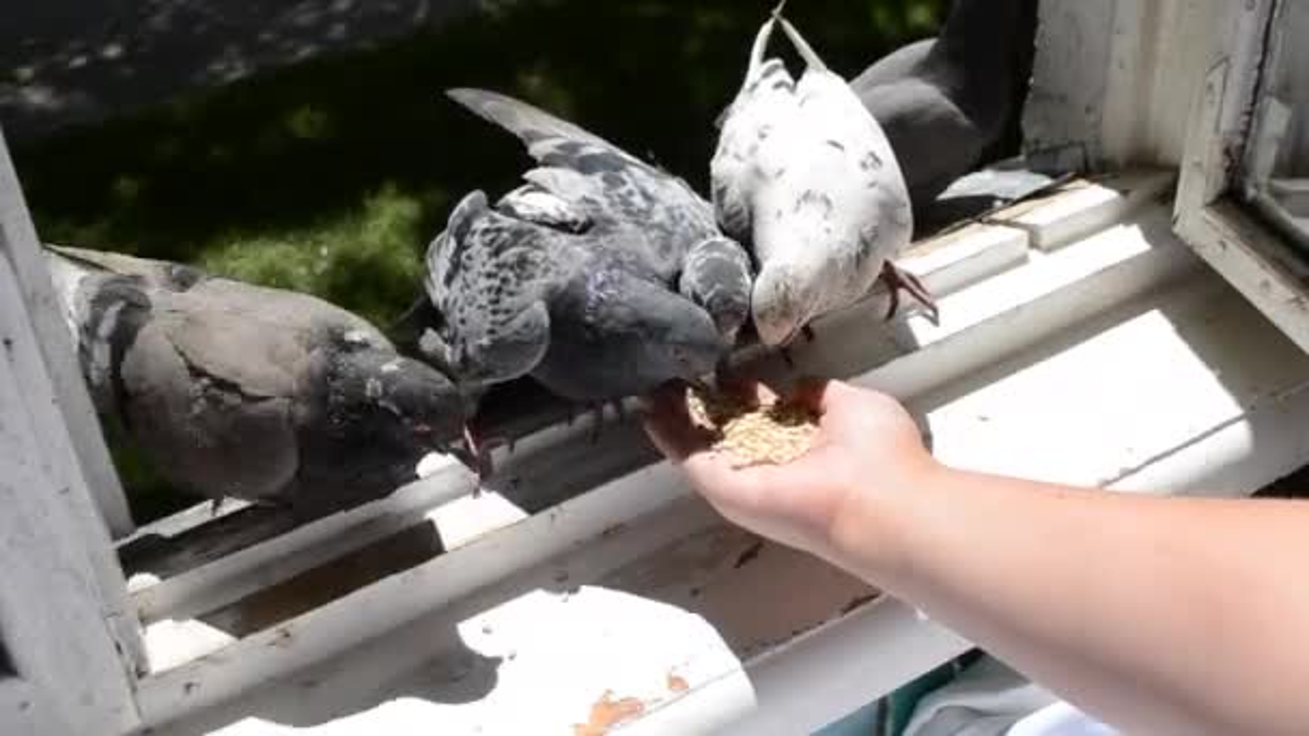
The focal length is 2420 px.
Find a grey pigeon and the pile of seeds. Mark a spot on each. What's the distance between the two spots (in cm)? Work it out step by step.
Grey pigeon: at (250, 381), depth ≈ 121.1 cm
Pile of seeds: at (754, 429), depth ≈ 120.2 cm
Difference in the image plane ≈ 25.3 cm
Depth difference = 121.1 - 120.2 = 0.9 cm
Distance = √(difference in the image plane² + depth difference²) = √(25.3² + 0.9²) = 25.3 cm
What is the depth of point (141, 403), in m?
1.215
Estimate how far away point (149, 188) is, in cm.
178.3
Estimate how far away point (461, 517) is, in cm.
119.7
